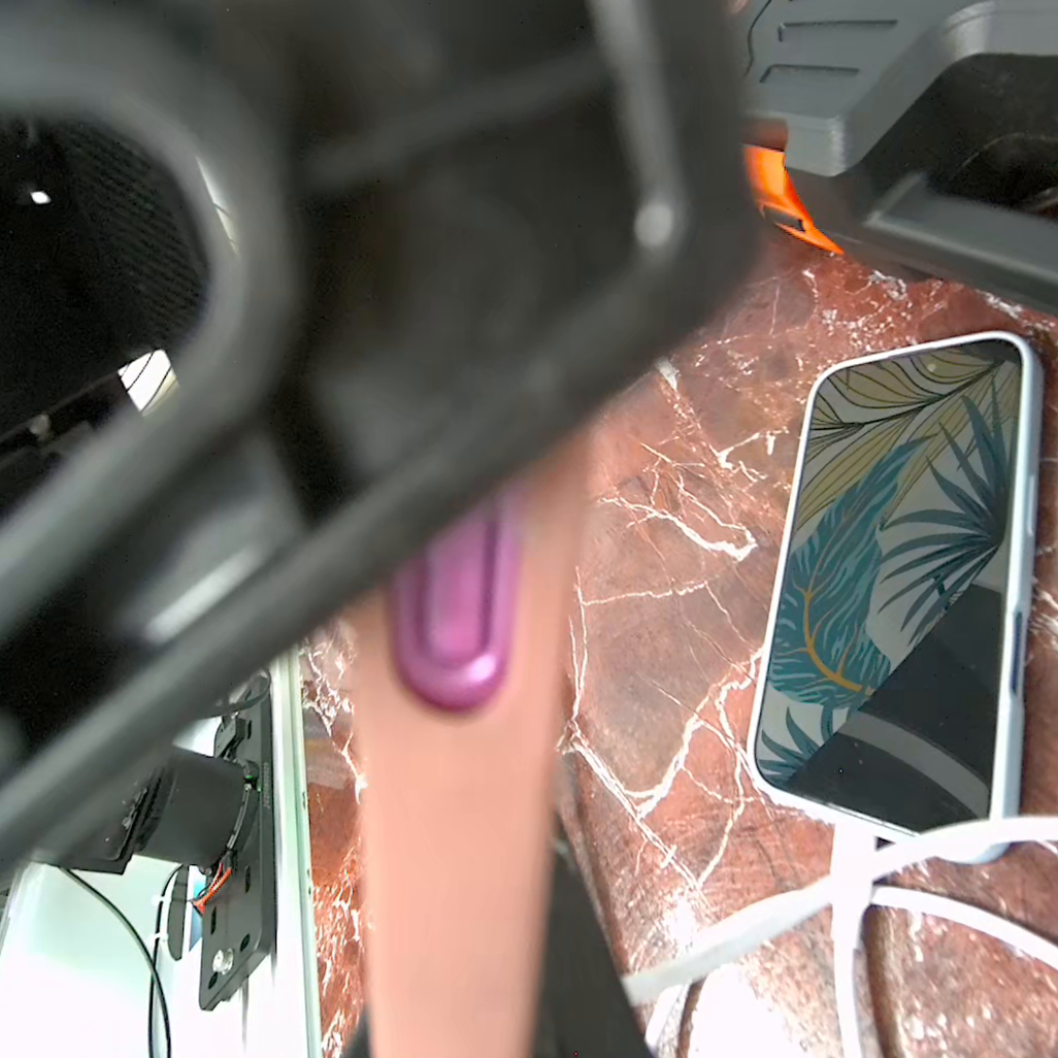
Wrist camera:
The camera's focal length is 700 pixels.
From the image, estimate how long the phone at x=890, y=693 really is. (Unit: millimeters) Around 151 millimeters.
